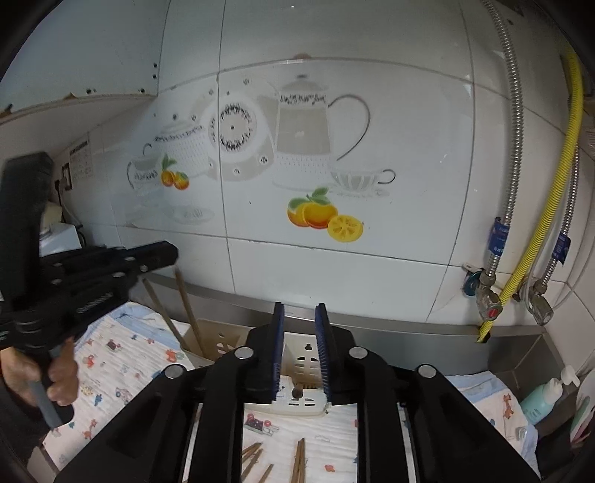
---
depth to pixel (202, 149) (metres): 0.286
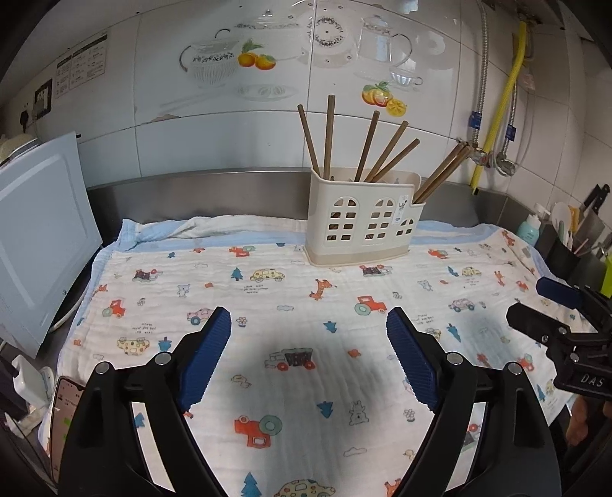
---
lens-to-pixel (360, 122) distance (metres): 0.396
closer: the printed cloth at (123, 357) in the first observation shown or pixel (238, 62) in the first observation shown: pixel (238, 62) in the first observation shown
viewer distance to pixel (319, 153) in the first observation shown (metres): 0.254
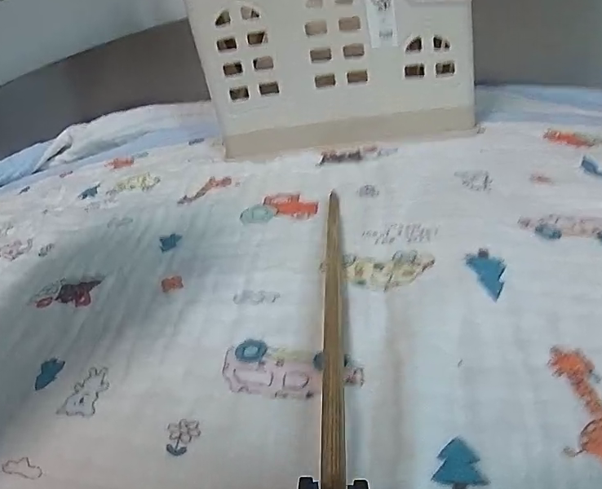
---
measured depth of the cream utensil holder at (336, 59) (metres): 0.331
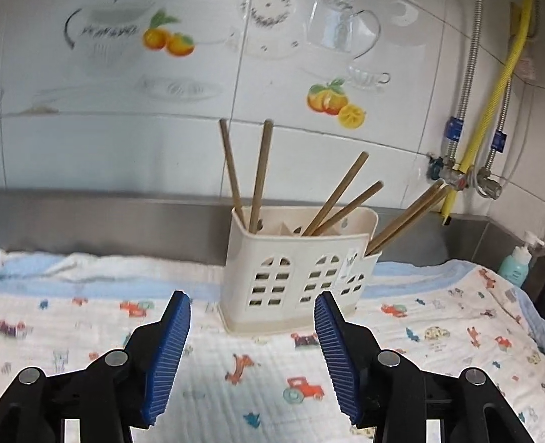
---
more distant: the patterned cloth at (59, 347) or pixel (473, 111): pixel (473, 111)
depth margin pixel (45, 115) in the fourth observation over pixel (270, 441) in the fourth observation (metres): 0.069
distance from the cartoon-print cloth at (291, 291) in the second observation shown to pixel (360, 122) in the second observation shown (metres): 0.331
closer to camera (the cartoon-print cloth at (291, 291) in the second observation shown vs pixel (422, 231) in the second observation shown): cartoon-print cloth at (291, 291) in the second observation shown
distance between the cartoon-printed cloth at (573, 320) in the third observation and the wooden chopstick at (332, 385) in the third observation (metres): 0.100
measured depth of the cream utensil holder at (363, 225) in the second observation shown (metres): 0.343
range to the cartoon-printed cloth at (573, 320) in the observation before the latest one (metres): 0.175
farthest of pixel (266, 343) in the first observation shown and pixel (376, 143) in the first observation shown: pixel (376, 143) in the first observation shown
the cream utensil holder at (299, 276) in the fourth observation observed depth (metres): 0.334
